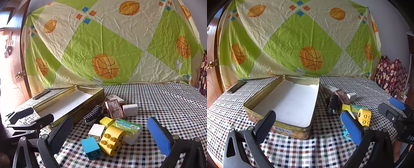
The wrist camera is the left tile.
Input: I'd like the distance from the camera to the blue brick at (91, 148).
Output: Approximately 142 mm.
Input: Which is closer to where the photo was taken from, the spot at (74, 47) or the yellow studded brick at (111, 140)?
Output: The yellow studded brick at (111, 140).
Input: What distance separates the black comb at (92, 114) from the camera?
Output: Approximately 242 mm.
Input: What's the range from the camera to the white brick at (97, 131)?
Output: Approximately 188 mm.
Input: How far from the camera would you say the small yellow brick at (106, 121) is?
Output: Approximately 221 mm.
